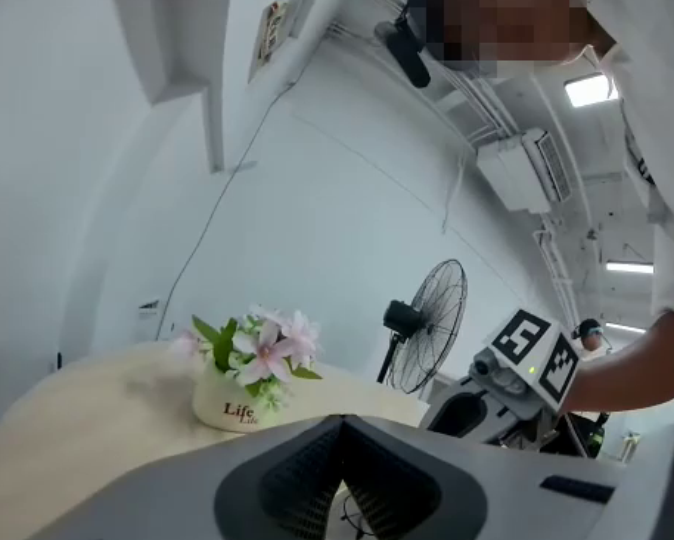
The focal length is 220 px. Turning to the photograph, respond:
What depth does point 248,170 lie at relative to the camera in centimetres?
132.1

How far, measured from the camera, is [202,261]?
47.53 inches

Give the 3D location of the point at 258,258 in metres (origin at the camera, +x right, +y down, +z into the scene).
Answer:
(-0.488, -0.076, 1.357)

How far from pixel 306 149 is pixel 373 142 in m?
0.601

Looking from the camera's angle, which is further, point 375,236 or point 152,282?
point 375,236

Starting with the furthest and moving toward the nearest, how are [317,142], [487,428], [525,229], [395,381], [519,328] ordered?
[525,229], [317,142], [395,381], [519,328], [487,428]

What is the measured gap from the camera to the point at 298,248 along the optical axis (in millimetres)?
1469

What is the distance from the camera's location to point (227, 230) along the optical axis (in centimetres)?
127.4

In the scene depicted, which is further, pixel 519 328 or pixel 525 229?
pixel 525 229

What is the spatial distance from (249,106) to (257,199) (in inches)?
21.34

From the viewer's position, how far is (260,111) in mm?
1204

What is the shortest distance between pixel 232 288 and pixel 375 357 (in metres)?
1.236

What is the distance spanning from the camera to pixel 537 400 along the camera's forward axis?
0.446 feet

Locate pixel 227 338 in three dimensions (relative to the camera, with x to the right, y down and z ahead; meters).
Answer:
(-0.130, 0.078, 0.239)

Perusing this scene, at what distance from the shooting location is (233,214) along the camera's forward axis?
4.228 ft

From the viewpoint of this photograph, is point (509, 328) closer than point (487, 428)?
No

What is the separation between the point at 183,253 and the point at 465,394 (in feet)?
4.660

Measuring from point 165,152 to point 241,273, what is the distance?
0.841 metres

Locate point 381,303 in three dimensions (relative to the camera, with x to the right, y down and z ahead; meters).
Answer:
(0.357, 0.263, 1.749)

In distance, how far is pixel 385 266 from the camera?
1.764 meters

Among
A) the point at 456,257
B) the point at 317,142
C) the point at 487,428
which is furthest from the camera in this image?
the point at 456,257

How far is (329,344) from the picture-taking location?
1563 millimetres

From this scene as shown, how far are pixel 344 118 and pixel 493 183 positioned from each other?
1785 millimetres
